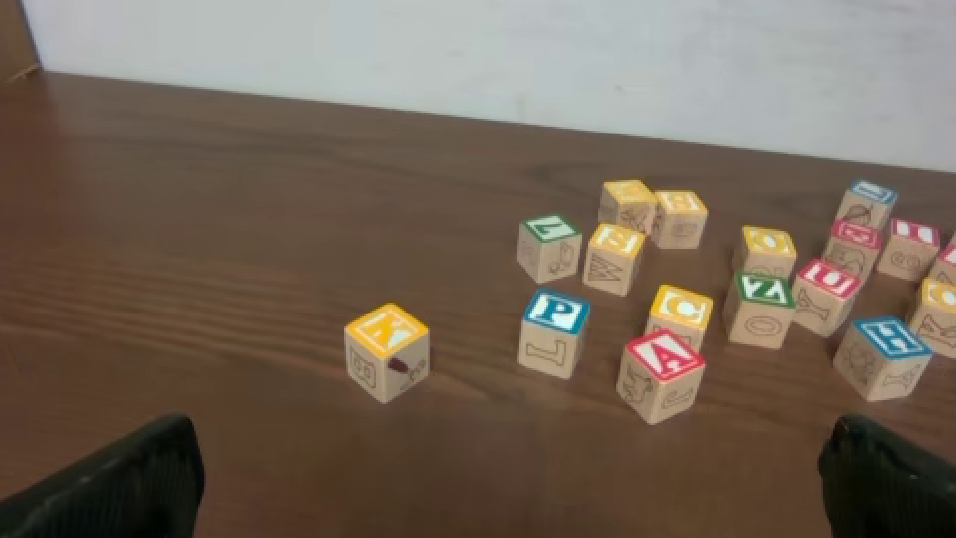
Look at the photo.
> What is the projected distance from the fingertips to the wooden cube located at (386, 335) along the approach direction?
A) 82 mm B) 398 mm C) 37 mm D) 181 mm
D
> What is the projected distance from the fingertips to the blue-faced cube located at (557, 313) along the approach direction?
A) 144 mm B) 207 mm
B
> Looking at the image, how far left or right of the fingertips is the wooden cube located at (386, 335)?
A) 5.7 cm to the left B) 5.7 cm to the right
A
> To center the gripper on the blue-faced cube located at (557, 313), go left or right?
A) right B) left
A
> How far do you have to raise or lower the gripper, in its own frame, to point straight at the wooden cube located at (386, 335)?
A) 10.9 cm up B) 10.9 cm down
B
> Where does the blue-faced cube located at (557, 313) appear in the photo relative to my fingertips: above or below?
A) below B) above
B
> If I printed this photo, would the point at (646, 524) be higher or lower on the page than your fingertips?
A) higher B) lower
B
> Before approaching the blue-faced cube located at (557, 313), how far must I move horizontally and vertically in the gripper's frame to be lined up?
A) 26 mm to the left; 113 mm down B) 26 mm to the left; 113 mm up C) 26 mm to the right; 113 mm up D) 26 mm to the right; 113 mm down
D
